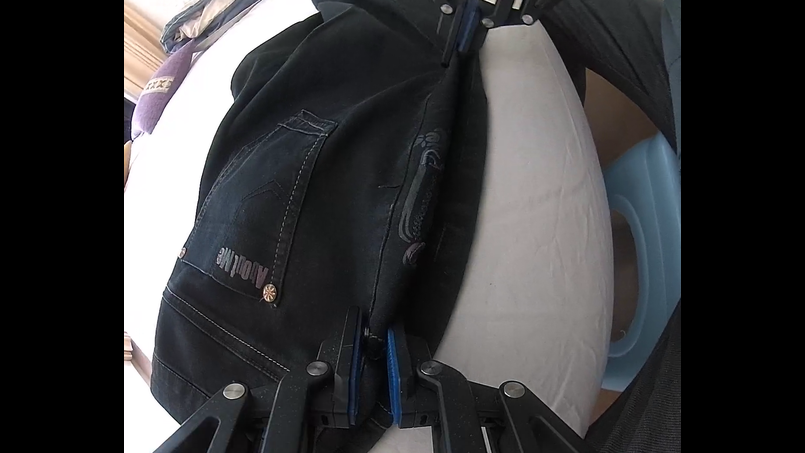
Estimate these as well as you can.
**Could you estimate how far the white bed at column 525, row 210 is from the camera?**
5.1 inches.

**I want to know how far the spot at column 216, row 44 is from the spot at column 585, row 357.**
46.5 inches.

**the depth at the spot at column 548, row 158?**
5.3 inches.

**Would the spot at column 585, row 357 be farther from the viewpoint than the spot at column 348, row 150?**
No.

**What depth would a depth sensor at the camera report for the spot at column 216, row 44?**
25.0 inches.

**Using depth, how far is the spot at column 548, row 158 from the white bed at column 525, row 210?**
1.5 inches.

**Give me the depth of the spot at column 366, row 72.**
6.7 inches.

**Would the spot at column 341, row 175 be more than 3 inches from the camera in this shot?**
Yes.

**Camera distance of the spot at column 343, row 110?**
6.1 inches.

